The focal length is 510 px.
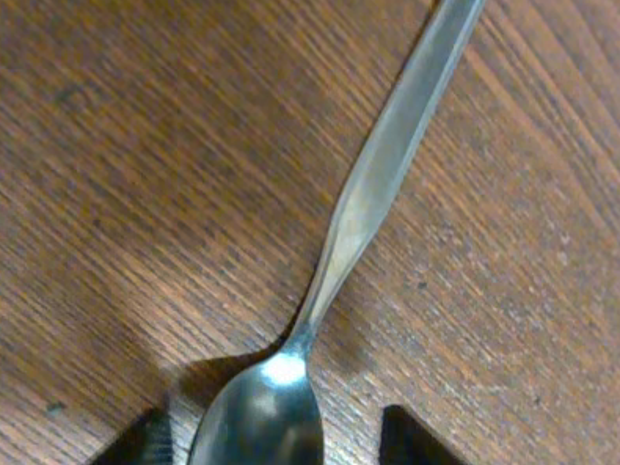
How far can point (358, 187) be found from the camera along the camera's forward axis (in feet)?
0.32

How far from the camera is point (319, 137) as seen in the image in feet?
0.31

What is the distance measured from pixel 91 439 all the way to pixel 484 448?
0.283 ft

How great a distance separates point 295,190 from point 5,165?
49 mm

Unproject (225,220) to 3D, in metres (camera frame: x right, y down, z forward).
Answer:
(-0.015, -0.002, 0.092)

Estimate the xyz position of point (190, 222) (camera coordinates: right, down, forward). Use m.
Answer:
(-0.021, -0.002, 0.090)

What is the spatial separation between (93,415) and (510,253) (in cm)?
9.0

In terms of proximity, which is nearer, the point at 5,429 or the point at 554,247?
the point at 5,429

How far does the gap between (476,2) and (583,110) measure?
3.4cm

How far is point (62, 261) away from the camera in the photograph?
3.33 inches

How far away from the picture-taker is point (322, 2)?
0.09m

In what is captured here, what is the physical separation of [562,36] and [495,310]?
0.189ft

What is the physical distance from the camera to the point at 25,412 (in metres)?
0.09

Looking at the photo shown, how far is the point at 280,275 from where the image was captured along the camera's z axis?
0.317ft

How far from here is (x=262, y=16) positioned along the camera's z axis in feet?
0.29

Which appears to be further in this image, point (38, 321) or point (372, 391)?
point (372, 391)

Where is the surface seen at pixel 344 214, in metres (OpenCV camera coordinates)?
(0.006, -0.003, 0.099)

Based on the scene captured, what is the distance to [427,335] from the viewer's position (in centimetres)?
10.9

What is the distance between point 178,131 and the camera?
0.285 ft

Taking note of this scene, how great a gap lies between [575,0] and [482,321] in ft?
0.22

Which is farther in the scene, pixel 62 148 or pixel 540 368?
pixel 540 368
